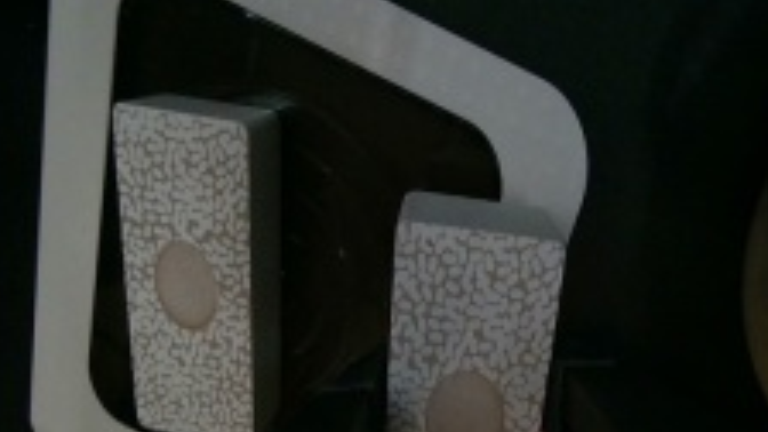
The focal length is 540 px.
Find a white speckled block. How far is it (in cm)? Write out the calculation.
Position in the image: (468, 392)
Opposite edges: (388, 377), (538, 396)
Size in pixels = √((538 − 388)² + (396 − 377)²) = 151 px
Real size ≈ 3.5 cm
Distance from the camera = focal length × real size ÷ size in pixels = 540 × 3.5 ÷ 151 = 12.5 cm
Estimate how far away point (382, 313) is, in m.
0.16
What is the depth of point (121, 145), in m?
0.13
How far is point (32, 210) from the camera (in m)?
0.20
